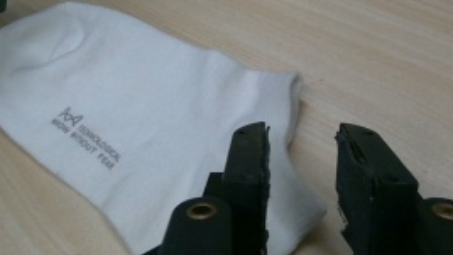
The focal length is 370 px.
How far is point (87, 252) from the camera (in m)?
0.14
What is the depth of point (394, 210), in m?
0.07
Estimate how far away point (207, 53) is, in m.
0.17
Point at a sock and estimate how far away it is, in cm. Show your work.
Location: (119, 102)
Opposite edges: (119, 232), (185, 44)
Apparent size = sqrt((185 - 119)^2 + (232 - 44)^2) = 199 px
True size: about 8.9 cm
Depth = focal length * true size / apparent size = 370 * 8.9 / 199 = 16.5 cm
